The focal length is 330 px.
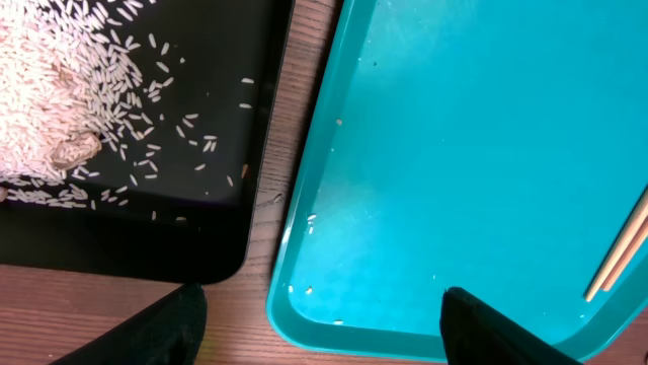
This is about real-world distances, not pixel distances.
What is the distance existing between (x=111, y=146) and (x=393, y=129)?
158 millimetres

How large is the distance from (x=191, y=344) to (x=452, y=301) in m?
0.07

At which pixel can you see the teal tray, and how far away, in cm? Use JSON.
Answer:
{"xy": [457, 152], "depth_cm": 20.3}

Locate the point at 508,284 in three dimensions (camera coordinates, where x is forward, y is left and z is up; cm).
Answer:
(26.0, -14.6, -8.0)

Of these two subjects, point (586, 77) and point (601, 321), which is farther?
point (601, 321)

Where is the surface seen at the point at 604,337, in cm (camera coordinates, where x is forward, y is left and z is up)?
(28.4, -24.4, -13.3)

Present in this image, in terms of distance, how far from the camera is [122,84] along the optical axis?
166 mm

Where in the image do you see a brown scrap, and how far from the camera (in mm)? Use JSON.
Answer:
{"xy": [75, 152], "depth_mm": 177}

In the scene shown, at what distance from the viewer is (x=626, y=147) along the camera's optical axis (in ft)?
0.70

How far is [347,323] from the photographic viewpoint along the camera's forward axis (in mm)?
262

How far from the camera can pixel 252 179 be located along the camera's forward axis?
19.3 centimetres

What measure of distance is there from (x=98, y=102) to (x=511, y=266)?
0.959 ft

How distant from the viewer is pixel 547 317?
28.3cm

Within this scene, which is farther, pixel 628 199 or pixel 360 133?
pixel 628 199

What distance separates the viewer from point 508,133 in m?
0.20

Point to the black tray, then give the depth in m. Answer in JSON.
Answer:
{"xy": [203, 223], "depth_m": 0.208}

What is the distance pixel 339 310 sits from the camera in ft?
0.83

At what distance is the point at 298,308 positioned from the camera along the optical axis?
0.812 ft

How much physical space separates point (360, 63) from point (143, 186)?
0.14 metres

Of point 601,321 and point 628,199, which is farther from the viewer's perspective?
point 601,321
